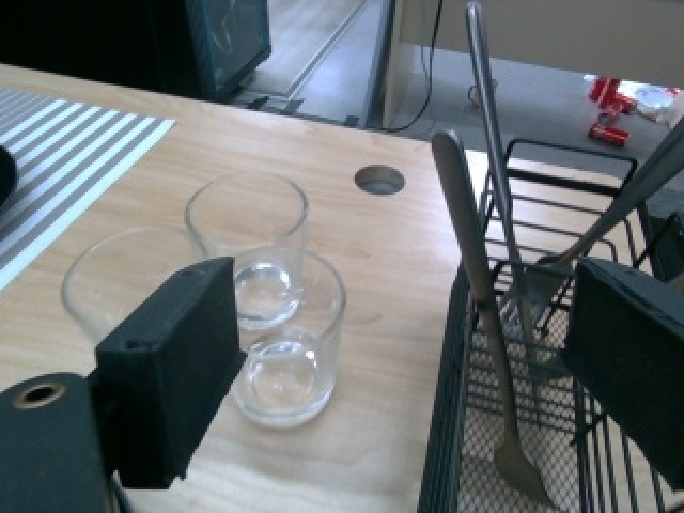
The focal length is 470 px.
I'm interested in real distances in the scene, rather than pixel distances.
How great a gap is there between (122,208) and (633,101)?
2.21 meters

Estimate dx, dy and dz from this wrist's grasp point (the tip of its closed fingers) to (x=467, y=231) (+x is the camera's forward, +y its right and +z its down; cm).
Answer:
(5.6, 3.2, -1.7)

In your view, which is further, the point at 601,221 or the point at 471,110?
the point at 471,110

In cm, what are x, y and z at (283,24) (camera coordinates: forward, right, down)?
(249.3, -31.1, -124.2)

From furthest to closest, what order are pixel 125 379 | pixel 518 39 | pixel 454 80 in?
pixel 454 80, pixel 518 39, pixel 125 379

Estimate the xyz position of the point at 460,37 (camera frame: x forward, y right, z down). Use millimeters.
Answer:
(1460, 380, -700)

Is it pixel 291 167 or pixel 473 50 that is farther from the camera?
pixel 291 167

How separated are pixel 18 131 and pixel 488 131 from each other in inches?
19.18

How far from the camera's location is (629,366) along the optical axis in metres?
0.08

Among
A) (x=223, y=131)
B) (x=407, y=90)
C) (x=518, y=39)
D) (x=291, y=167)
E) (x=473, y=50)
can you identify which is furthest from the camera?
(x=407, y=90)

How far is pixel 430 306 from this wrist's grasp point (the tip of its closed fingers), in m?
0.24

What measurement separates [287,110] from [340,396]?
1.71 meters

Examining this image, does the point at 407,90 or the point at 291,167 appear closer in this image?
the point at 291,167

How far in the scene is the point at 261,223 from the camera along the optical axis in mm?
317

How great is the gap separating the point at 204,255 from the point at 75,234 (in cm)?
19.1

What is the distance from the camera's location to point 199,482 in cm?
25.5

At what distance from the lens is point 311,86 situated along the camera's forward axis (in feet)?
6.60

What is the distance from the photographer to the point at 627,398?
3.04 inches

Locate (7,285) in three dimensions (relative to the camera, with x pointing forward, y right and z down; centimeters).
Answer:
(34.7, -24.3, 2.1)

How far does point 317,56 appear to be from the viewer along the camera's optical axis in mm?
2230

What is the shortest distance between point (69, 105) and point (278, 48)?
6.396ft

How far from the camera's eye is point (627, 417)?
0.254ft

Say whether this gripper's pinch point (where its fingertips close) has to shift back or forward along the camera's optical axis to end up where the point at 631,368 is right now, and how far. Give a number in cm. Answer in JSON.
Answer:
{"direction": "back", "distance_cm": 3.6}

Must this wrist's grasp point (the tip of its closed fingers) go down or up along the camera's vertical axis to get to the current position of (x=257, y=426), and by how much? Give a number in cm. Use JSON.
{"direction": "down", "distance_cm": 9.3}

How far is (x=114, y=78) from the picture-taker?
1485mm

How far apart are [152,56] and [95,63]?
0.22 m

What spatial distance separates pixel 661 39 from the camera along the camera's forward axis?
131.3 cm
